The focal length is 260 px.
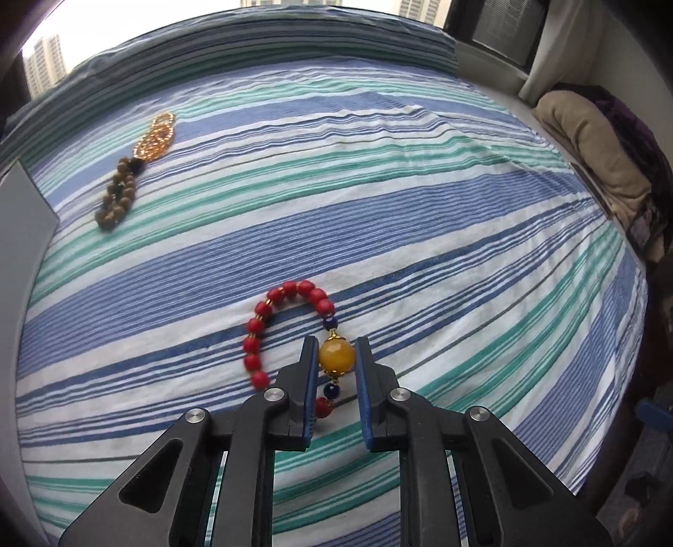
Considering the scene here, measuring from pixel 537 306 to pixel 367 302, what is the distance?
6.01 inches

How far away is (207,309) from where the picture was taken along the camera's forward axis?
14.1 centimetres

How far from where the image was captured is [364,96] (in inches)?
11.95

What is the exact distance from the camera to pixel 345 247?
0.569 ft

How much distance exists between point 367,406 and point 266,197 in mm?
165

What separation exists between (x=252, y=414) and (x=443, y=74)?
0.793 m

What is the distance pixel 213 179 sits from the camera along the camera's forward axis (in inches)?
7.61

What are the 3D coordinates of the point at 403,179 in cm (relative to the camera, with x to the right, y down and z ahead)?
(6.1, -8.9, 21.6)

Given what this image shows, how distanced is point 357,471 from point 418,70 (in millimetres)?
715

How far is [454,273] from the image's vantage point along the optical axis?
174mm

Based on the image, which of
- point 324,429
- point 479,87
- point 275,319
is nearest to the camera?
point 324,429

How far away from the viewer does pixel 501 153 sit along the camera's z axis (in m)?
0.287

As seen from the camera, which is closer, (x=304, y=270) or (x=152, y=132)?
(x=304, y=270)

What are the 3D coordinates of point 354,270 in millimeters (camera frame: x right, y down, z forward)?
(13, -5, 166)

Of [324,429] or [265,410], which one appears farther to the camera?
[324,429]

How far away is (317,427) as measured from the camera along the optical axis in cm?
11.8

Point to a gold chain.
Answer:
[155, 137]

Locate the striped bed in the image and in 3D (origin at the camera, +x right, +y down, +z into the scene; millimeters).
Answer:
(420, 219), at (68, -47, 195)

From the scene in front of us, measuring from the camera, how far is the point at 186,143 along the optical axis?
8.62 inches
